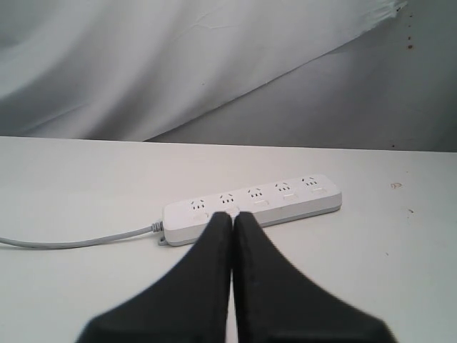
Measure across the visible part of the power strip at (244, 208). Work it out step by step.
True size ≈ 23.7 cm
Edges: (164, 226), (338, 188)
Apparent size = √((338 - 164)² + (226 - 188)²) = 178 px
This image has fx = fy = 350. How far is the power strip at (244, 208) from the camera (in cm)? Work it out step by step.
Depth = focal length · true size / apparent size = 350 · 23.7 / 178 = 46.6 cm
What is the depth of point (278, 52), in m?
0.82
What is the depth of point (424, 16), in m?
0.73
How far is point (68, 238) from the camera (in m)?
0.49
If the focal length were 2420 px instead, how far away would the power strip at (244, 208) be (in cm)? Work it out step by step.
Depth = focal length · true size / apparent size = 2420 · 23.7 / 178 = 322.2 cm
